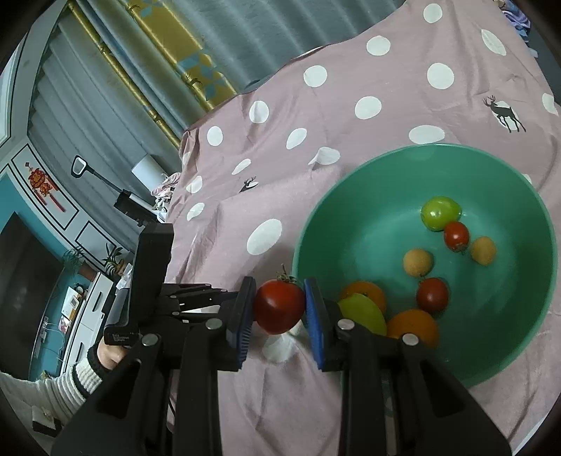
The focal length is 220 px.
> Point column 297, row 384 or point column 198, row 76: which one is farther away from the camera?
Point column 198, row 76
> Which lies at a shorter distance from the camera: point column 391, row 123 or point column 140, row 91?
Point column 391, row 123
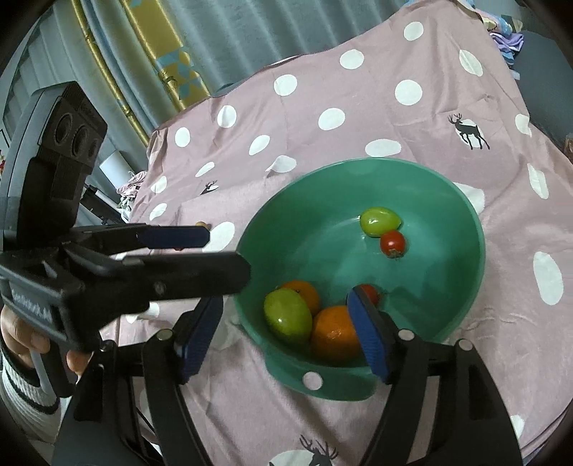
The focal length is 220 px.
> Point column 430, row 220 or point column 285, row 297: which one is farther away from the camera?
Point column 430, row 220
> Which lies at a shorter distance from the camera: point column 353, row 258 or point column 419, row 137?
Point column 353, row 258
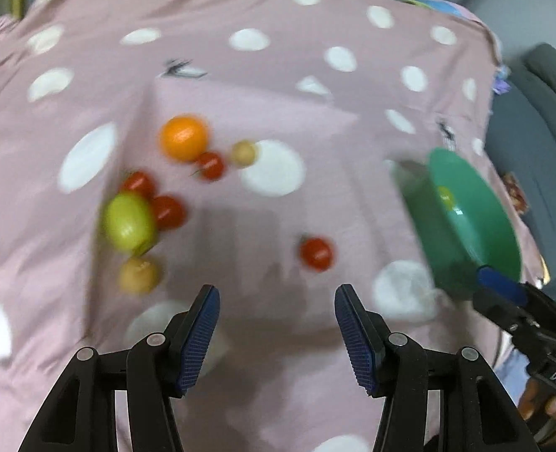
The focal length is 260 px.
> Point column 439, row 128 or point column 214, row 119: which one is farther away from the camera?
Point column 439, row 128
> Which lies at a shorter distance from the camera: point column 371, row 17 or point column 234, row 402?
Point column 234, row 402
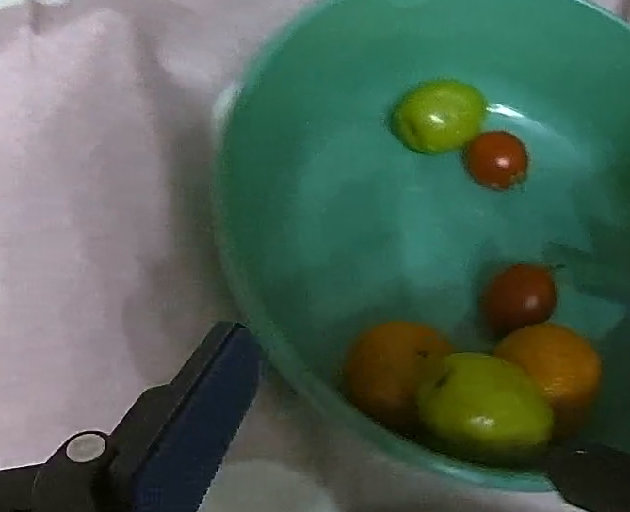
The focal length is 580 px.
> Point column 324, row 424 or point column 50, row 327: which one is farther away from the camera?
Point column 50, row 327
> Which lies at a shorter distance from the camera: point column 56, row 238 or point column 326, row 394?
Point column 326, row 394
